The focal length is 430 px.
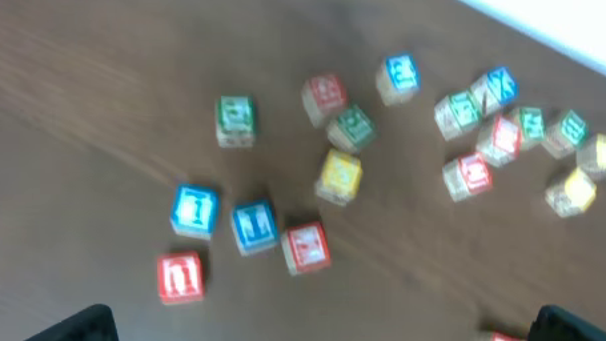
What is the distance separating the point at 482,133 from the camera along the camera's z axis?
1.471 ft

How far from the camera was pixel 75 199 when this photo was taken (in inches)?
14.01

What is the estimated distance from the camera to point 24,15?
397 millimetres

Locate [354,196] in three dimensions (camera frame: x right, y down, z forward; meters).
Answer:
(0.049, 0.024, 0.406)

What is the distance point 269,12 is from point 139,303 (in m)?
0.30

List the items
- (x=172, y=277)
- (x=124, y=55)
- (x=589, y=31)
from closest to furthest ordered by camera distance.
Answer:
(x=172, y=277) < (x=124, y=55) < (x=589, y=31)

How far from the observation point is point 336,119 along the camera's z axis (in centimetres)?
42.6

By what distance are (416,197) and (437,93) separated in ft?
0.40

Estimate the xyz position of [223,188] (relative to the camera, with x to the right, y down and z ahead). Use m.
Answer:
(-0.070, 0.016, 0.383)

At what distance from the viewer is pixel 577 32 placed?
1.623 ft

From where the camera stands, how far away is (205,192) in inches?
13.73

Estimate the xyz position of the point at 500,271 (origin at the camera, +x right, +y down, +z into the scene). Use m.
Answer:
(0.193, 0.098, 0.412)

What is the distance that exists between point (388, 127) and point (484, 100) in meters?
0.11

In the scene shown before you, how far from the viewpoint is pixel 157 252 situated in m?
0.36

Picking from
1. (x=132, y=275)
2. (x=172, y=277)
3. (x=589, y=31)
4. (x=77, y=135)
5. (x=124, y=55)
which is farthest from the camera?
(x=589, y=31)

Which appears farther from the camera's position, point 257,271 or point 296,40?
point 296,40

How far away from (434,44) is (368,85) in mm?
103

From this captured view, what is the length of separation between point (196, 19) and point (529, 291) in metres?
0.42

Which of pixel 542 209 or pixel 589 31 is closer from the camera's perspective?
pixel 542 209

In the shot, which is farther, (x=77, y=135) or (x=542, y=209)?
(x=542, y=209)

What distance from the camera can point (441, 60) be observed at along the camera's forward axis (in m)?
0.48

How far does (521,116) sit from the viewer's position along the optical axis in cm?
43.9

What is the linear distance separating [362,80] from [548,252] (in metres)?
0.26
